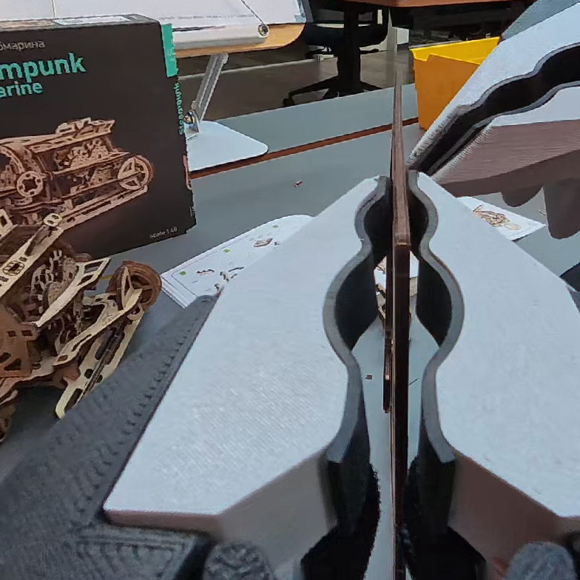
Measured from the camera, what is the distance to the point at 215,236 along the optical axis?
1.706 ft

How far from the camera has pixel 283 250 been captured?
0.354ft

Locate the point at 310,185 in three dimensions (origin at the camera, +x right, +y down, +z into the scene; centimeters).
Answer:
(2.7, -11.1, 61.0)

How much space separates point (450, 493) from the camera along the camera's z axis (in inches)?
2.81

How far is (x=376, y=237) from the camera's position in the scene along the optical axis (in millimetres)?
119

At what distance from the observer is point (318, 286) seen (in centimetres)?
9.8

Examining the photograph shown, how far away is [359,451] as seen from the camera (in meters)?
0.08

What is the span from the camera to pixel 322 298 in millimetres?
96

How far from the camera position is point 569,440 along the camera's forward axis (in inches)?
2.70

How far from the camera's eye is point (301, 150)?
707 mm
